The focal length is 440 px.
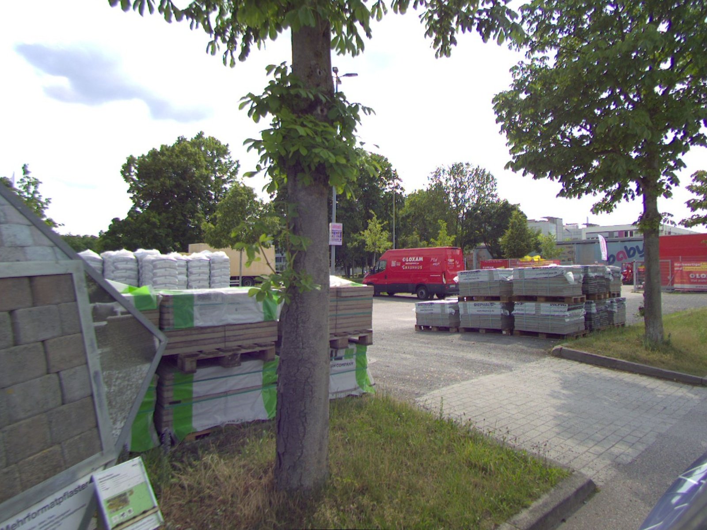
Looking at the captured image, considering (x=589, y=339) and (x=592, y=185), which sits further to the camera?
(x=592, y=185)

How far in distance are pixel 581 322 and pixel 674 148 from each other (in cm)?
342

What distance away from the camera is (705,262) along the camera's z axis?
2787 cm

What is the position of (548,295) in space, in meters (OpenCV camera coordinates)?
(3.88, 0.58, 8.88)

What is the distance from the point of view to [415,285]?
22.8m

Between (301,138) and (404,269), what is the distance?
21080 millimetres

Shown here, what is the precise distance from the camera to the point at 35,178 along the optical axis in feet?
51.9

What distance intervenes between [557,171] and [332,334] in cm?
577

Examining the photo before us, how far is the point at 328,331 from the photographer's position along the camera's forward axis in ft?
35.1

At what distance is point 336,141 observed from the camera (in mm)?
2554

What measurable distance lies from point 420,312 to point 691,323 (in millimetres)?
6033

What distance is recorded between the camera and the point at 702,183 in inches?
596

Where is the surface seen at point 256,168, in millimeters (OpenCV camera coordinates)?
(-595, -569, 2670)

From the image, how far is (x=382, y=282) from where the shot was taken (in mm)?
24292

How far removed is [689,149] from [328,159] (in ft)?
28.1

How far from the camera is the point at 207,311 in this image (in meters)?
3.51

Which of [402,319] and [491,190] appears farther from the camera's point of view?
[491,190]

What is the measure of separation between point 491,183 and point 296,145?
7469cm

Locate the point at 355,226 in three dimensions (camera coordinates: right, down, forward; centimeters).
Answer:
(27, -569, 6733)

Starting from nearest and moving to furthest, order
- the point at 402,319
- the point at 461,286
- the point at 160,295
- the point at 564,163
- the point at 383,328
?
the point at 160,295
the point at 564,163
the point at 461,286
the point at 383,328
the point at 402,319

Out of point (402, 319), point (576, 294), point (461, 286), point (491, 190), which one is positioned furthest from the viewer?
point (491, 190)

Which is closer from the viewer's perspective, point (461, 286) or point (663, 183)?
point (663, 183)

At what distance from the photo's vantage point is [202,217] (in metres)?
56.7
